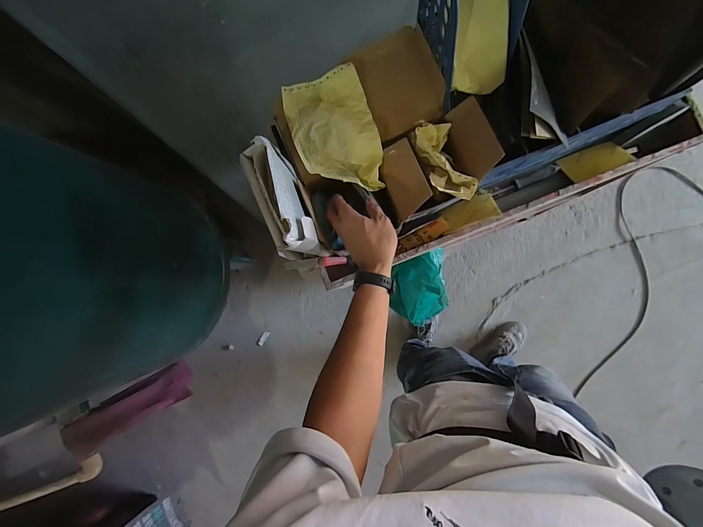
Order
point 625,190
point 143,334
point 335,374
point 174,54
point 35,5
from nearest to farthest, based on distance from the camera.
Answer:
1. point 335,374
2. point 35,5
3. point 174,54
4. point 143,334
5. point 625,190

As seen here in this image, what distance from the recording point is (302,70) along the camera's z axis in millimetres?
729

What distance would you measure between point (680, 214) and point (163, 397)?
6.277 ft

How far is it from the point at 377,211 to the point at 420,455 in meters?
0.310

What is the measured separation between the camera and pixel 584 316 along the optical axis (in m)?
1.224

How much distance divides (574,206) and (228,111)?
4.194 feet

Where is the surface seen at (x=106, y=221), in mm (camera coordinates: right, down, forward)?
(-471, -81, 594)

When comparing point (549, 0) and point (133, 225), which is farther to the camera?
point (133, 225)

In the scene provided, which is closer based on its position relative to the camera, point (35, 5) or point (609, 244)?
point (35, 5)

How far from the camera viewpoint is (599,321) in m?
1.217

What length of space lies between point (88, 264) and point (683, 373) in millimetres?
1885

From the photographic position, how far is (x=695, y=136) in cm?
52.0

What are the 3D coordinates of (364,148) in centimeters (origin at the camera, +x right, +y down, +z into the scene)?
(2.0, -18.4, 49.5)

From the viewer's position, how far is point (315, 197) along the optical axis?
53.9 centimetres

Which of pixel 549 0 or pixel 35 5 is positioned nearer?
pixel 549 0

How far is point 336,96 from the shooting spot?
19.78 inches

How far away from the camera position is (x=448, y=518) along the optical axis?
21.8 centimetres

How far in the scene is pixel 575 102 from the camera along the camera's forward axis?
1.454 feet

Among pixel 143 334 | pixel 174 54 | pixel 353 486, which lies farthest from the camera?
pixel 143 334

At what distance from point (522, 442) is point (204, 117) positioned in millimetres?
899

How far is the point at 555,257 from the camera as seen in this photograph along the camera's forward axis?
1227 millimetres

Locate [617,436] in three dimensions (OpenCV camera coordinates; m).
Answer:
(1.028, 0.669, 1.195)

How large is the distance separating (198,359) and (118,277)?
0.766 m
